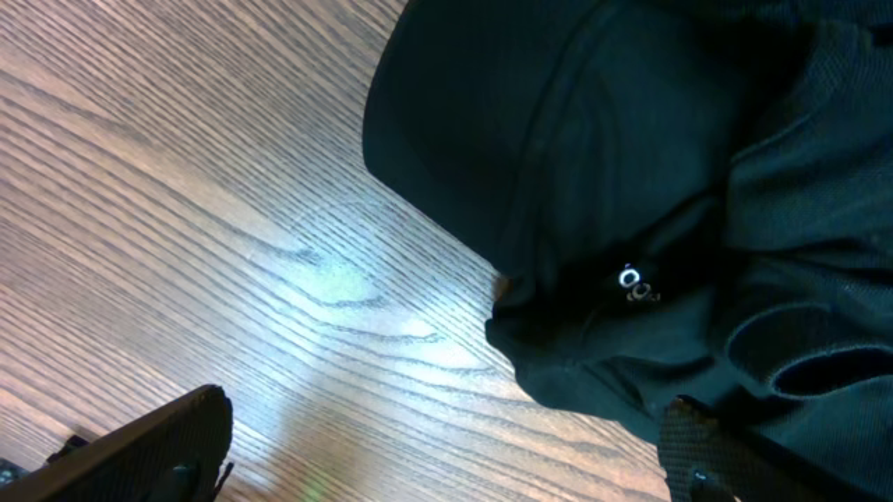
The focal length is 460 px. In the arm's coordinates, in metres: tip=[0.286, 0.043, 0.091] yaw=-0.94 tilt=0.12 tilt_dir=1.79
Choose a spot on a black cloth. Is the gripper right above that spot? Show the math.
Black cloth: at (649, 138)
Where the gripper would land: (473, 237)
Error right in the image ~ 0.062 m
Error up in the image ~ 0.043 m
Image right, in the arm's axes = (cos(yaw), sin(yaw)) = (cos(-0.94), sin(-0.94)) = (0.590, -0.808)
Image up, in the arm's axes = (-sin(yaw), cos(yaw)) = (0.808, 0.590)
Move = error right * image right + error up * image up = 0.062 * (0.590, -0.808) + 0.043 * (0.808, 0.590) = (0.071, -0.025) m
Goal = tip + move = (0.286, 0.043) + (0.071, -0.025) = (0.357, 0.018) m
Length of the move = sqrt(0.071**2 + (-0.025)**2) = 0.075 m
Lined up (within 0.02 m)? 0.075 >= 0.02, so no
